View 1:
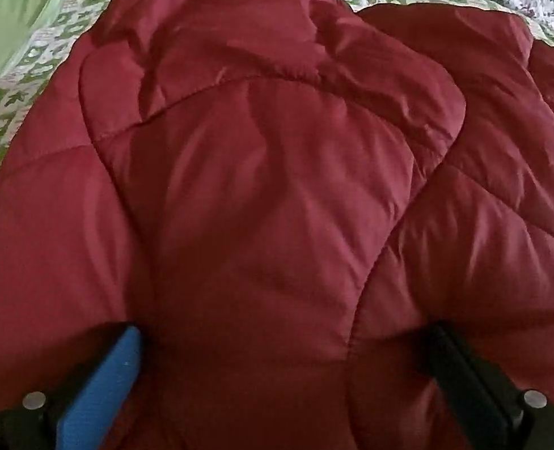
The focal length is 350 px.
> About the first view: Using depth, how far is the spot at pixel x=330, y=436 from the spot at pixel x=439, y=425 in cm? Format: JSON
{"result_cm": 3.6}
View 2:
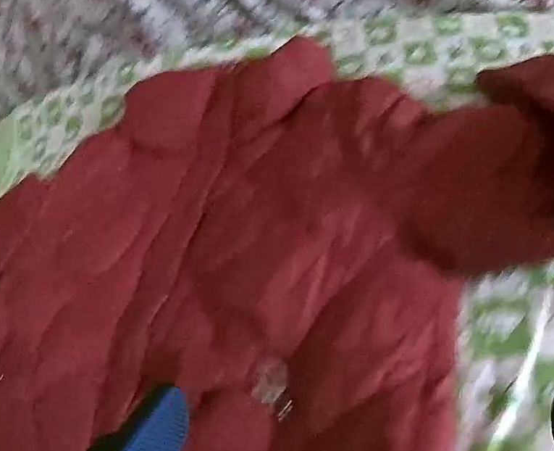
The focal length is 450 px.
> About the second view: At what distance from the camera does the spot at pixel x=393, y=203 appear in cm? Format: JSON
{"result_cm": 29.7}
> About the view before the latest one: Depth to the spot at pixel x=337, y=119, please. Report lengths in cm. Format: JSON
{"result_cm": 12.2}
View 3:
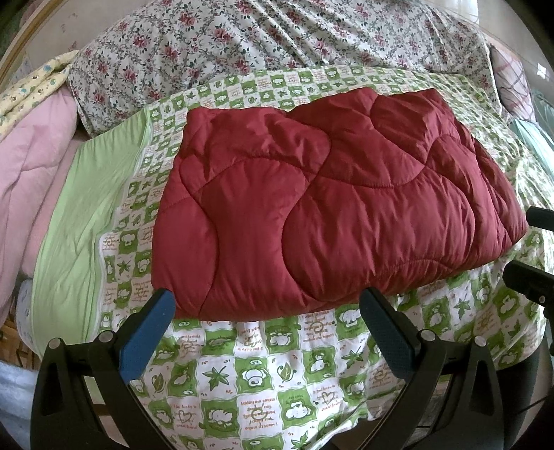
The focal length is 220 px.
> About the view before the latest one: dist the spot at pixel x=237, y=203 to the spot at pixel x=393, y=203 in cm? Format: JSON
{"result_cm": 13.3}
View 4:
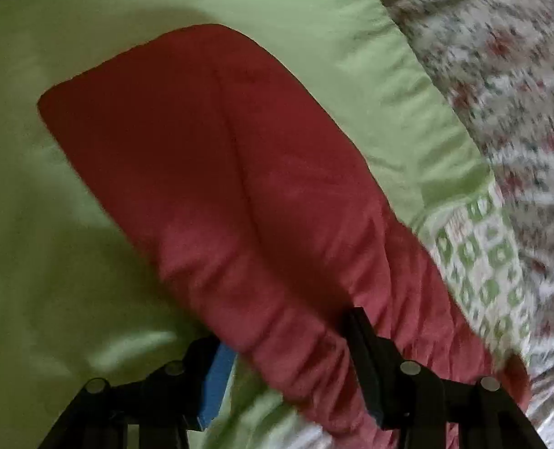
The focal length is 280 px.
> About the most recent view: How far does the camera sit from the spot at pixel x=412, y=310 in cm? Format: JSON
{"result_cm": 14.3}
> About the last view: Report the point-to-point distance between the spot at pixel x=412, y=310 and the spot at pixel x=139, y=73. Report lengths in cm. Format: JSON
{"result_cm": 18.4}
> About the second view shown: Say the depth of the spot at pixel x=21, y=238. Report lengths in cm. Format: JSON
{"result_cm": 43.8}
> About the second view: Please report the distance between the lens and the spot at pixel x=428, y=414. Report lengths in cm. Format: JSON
{"result_cm": 18.8}
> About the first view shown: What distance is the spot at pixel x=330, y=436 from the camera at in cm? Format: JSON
{"result_cm": 9.1}
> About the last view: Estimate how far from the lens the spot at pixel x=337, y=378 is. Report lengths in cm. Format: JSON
{"result_cm": 9.8}
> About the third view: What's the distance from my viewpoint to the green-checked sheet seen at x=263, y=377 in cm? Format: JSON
{"result_cm": 18.7}
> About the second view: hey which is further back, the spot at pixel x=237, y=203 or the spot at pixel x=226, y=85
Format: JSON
{"result": "spot at pixel x=226, y=85"}
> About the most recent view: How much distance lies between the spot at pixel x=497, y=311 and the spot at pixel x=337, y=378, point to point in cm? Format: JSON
{"result_cm": 35.9}
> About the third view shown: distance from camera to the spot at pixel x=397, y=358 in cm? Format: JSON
{"result_cm": 6.4}
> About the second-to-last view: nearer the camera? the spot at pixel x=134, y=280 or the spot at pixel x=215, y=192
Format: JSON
{"result": "spot at pixel x=215, y=192"}
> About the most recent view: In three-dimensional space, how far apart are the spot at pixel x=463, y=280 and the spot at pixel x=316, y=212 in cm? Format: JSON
{"result_cm": 23.7}
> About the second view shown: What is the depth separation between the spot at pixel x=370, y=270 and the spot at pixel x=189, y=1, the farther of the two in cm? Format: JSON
{"result_cm": 26.3}
